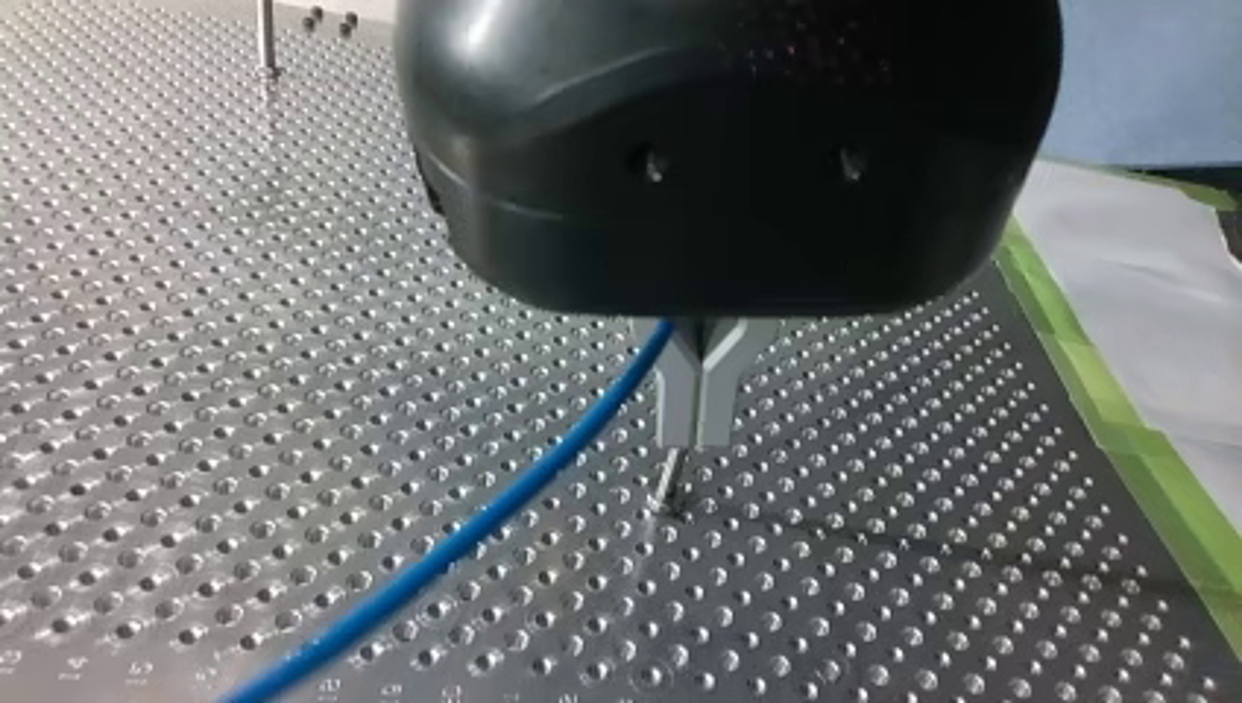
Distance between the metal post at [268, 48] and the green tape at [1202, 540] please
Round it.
approx 68 cm

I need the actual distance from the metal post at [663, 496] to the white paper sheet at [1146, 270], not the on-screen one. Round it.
approx 53 cm

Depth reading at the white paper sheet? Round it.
Depth: 72 cm.

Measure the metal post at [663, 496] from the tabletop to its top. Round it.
I'd say 3 cm.

